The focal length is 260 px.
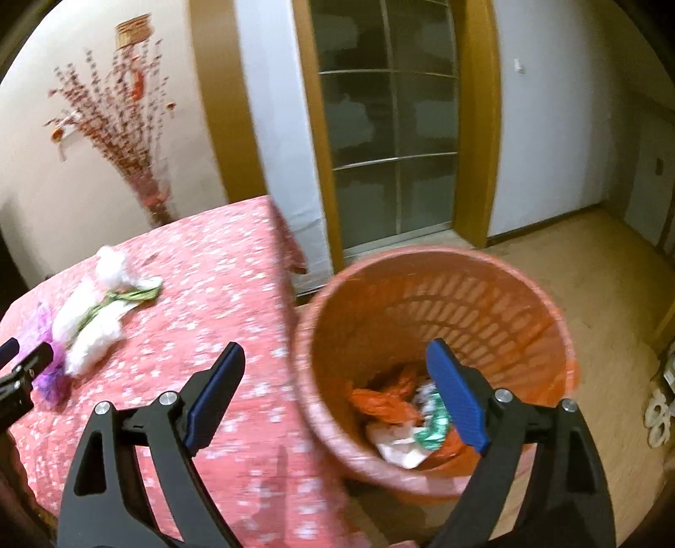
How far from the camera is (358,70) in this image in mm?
965

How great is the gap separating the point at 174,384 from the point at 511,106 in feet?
5.64

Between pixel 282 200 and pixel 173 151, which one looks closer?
pixel 173 151

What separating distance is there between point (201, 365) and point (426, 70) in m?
1.57

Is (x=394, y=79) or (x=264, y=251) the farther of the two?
(x=394, y=79)

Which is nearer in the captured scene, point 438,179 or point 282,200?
point 282,200

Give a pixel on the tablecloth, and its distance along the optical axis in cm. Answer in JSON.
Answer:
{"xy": [220, 269], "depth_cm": 31.4}

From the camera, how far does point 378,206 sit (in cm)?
146.2

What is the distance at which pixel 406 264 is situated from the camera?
32.1 centimetres

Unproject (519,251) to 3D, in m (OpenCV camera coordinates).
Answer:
(1.249, -0.162, 1.455)

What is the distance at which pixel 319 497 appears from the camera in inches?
4.55

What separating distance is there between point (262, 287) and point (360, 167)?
3.899 feet

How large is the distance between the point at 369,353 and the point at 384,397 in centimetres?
6.8

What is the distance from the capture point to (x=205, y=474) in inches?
4.84

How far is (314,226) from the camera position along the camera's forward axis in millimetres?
1090

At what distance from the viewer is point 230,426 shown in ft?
0.51

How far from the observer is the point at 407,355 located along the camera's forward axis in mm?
409

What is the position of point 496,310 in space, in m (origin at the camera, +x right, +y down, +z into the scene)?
(0.210, 0.047, 0.294)
